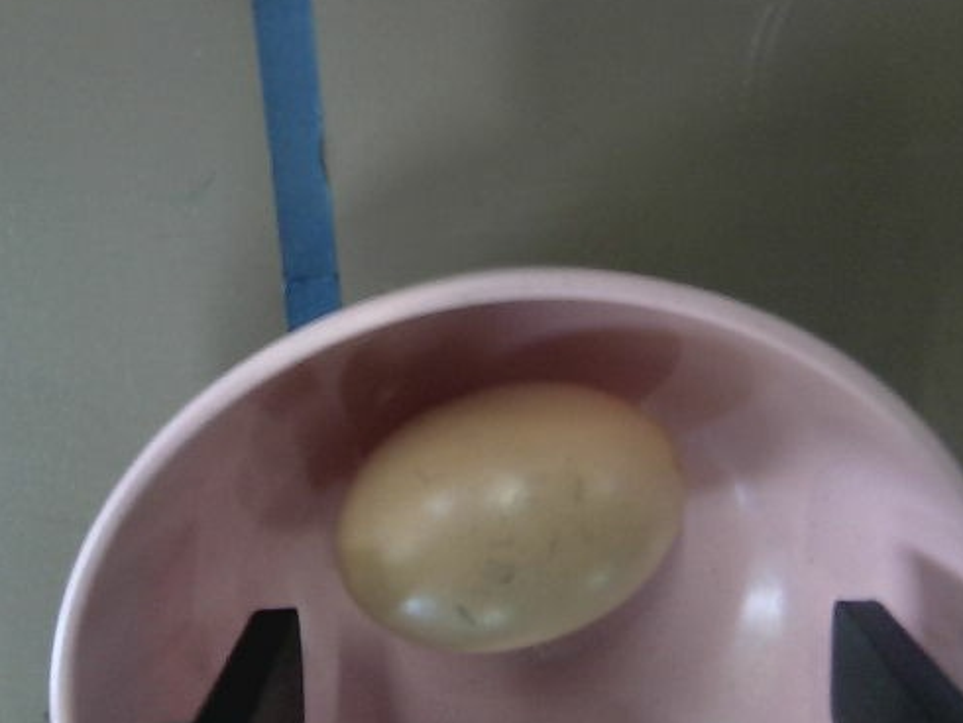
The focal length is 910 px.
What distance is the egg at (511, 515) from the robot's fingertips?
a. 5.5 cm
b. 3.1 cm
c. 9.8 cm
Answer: b. 3.1 cm
